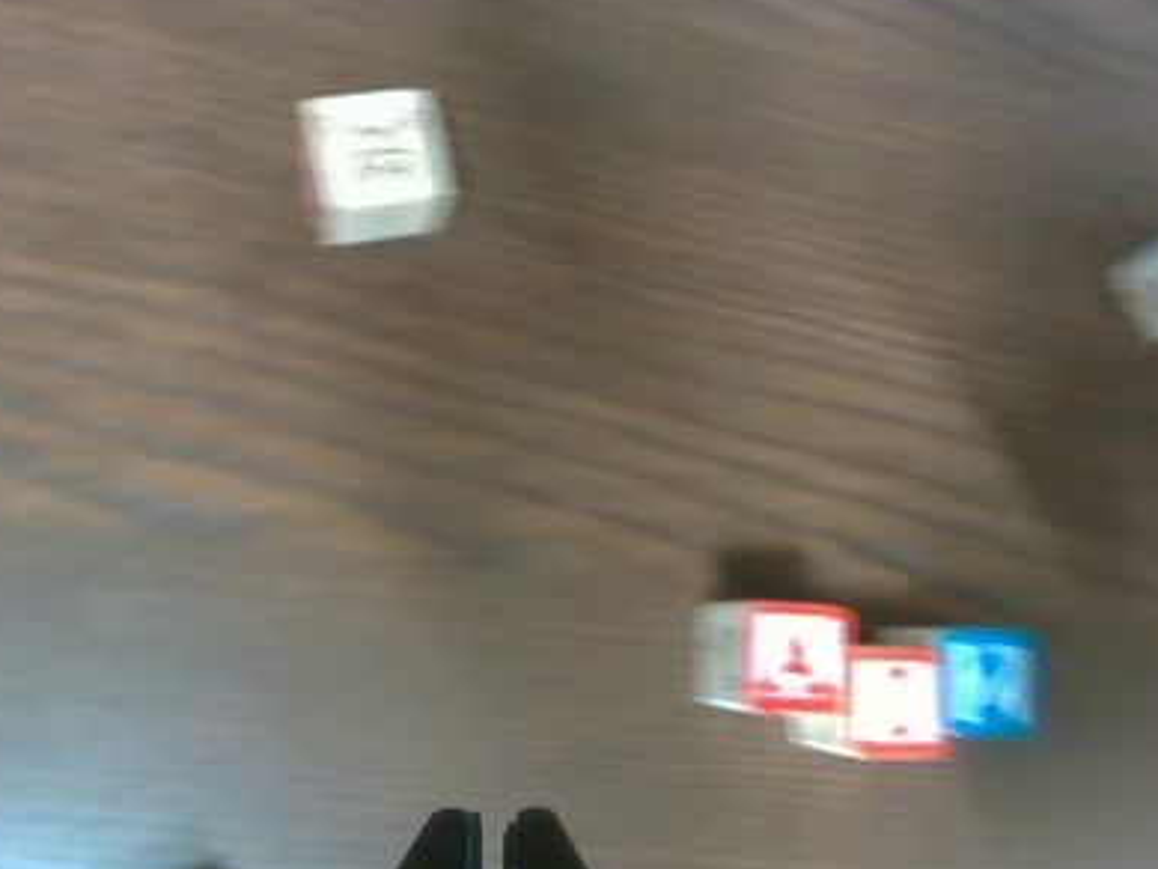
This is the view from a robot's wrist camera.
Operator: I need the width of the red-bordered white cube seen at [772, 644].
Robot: The red-bordered white cube seen at [772, 644] is roughly 1.6 in across.
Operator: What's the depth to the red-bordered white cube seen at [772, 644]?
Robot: The distance between the lens and the red-bordered white cube seen at [772, 644] is 10.3 in.
